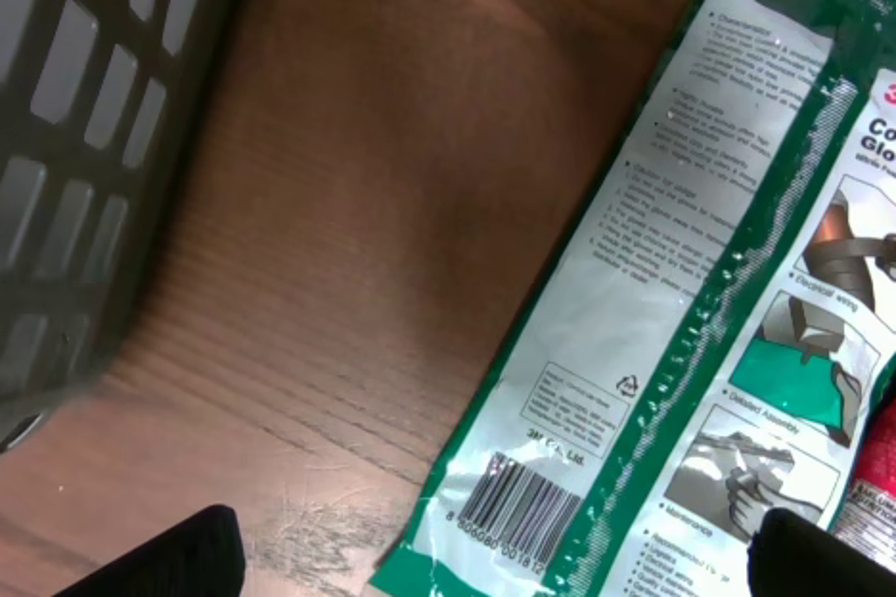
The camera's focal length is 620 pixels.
offset from gripper axis to the green glove package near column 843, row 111:
13 cm right and 4 cm up
the green glove package axial distance ahead of gripper:
16 cm
